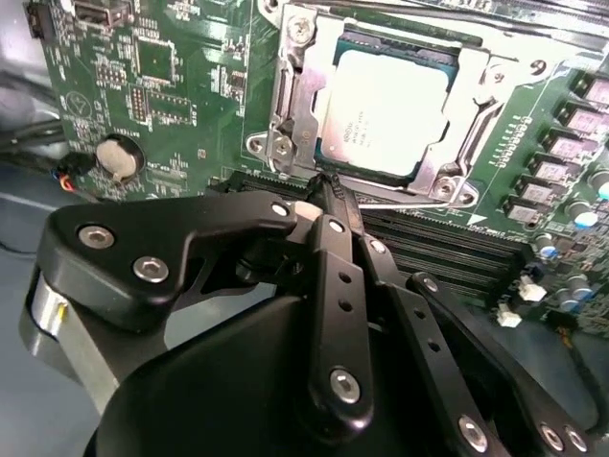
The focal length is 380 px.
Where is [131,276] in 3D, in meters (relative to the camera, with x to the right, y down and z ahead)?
(-0.031, 0.009, 0.069)

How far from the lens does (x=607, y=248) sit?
169 millimetres

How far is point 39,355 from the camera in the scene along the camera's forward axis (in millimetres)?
79

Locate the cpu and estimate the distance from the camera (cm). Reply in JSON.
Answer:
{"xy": [386, 108], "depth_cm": 14.1}

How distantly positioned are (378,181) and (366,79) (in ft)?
0.146

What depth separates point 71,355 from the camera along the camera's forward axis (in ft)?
0.233

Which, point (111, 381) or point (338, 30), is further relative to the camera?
point (338, 30)

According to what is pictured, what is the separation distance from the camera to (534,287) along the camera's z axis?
6.66 inches

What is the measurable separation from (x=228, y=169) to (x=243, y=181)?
0.035ft

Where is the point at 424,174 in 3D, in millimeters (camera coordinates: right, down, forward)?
(49, -22, 155)

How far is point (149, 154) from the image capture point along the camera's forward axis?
0.184 metres

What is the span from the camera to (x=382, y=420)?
6.9cm

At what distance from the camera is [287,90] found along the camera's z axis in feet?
0.476

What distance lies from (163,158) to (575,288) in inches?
8.12

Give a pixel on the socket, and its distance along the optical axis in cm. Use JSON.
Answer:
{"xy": [286, 113], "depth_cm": 15.2}

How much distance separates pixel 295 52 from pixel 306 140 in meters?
0.034

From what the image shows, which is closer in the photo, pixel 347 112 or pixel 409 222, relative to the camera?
pixel 347 112

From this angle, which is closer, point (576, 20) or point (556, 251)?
point (576, 20)

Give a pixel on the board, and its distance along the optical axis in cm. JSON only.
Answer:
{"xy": [171, 84], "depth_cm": 16.0}

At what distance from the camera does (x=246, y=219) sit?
0.101 m
